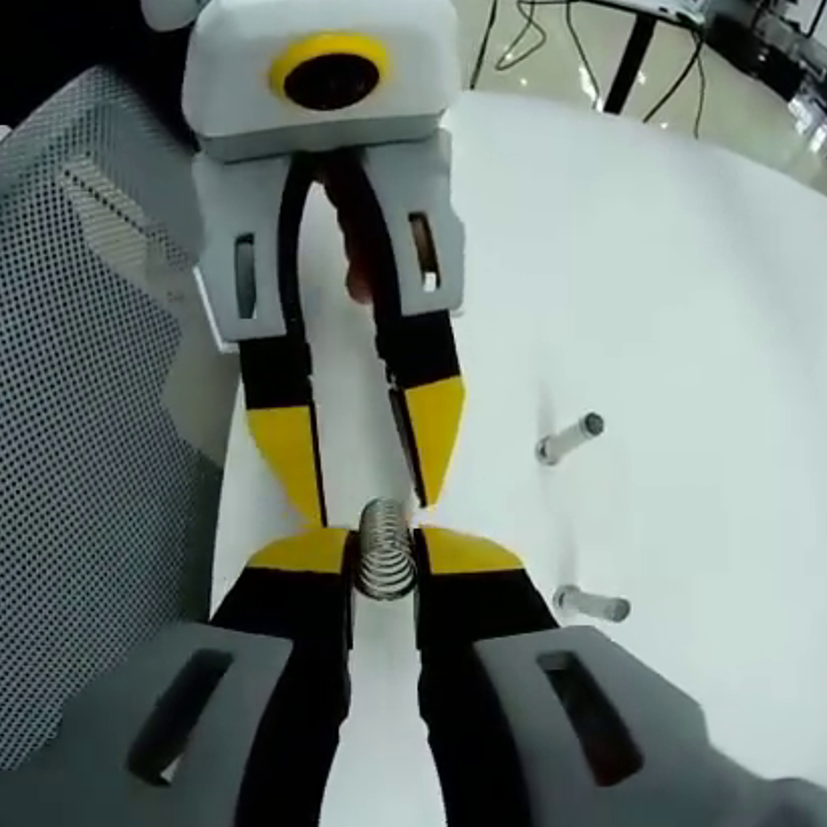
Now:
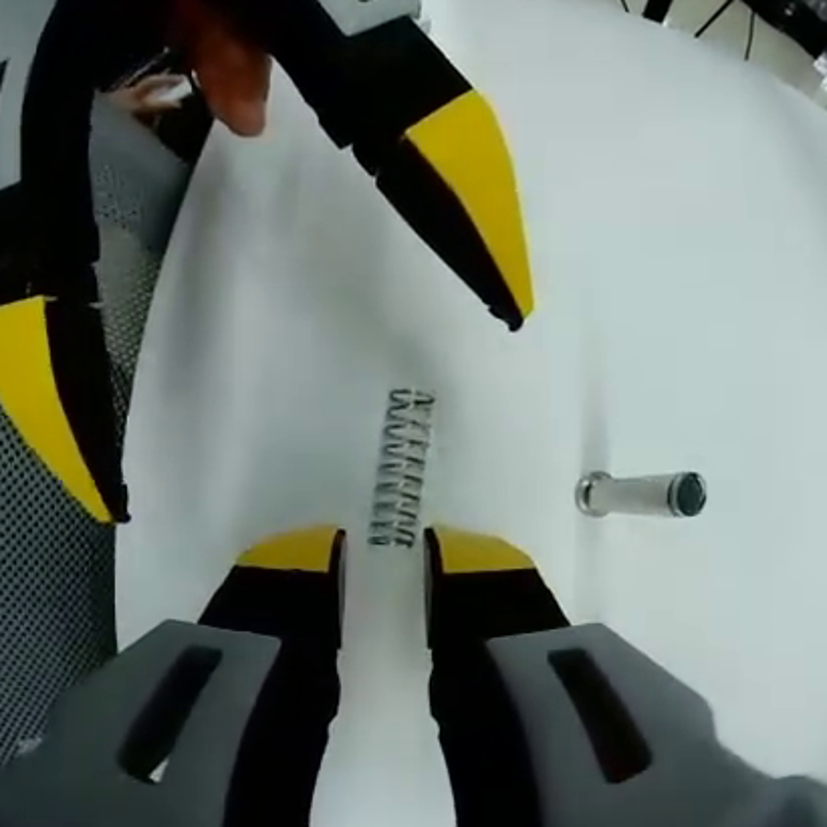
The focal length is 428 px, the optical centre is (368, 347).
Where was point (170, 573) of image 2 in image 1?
[269, 515]
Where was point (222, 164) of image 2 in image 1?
hidden
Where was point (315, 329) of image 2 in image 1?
[369, 354]
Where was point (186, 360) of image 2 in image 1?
hidden
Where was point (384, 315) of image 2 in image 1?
hidden
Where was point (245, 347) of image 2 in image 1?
[323, 365]
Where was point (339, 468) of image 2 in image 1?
[388, 437]
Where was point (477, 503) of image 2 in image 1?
[474, 456]
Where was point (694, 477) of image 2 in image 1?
[594, 414]
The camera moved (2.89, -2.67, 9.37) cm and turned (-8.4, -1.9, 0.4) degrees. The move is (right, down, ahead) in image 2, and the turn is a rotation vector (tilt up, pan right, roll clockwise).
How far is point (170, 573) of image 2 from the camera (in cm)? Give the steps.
Same point in image 1: (269, 515)
Lens distortion: too large to triangulate
Estimated depth ≈ 13.2 cm
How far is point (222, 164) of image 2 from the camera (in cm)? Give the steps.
Same point in image 1: hidden, so can't triangulate
Estimated depth ≈ 19.3 cm
